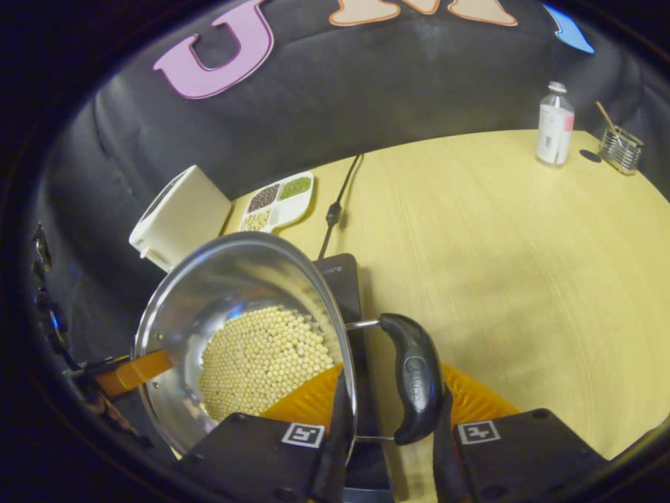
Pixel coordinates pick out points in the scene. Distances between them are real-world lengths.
Work out how far the spot at pixel (493, 413) is from the spot at pixel (460, 155). Reply in plain English.
Straight-line distance, the spot at pixel (493, 413) to the spot at pixel (460, 155): 0.431 metres.
Seen from the camera, which is farther off, the spot at pixel (271, 191) or the spot at pixel (484, 273)? Reply in plain English.
Of the spot at pixel (271, 191) and the spot at pixel (484, 273), the one sitting further away is the spot at pixel (271, 191).
Estimate how far from the lens the spot at pixel (460, 155) is. Reply in plain English.
Seen from the camera, the spot at pixel (460, 155) lies at a depth of 0.351 metres.
Any idea how far the spot at pixel (362, 235) is from the spot at pixel (484, 273)? Reply in plain English.
The direct distance between the spot at pixel (362, 235) and the spot at pixel (484, 273) works out to 0.168 metres.
What's the z-distance of the spot at pixel (362, 235) from the camera? Reply in plain English.
The estimated depth of the spot at pixel (362, 235) from the camera is 0.320 metres.
Let me know whether the spot at pixel (493, 413) is farther from the camera than 0.039 metres.
Yes.
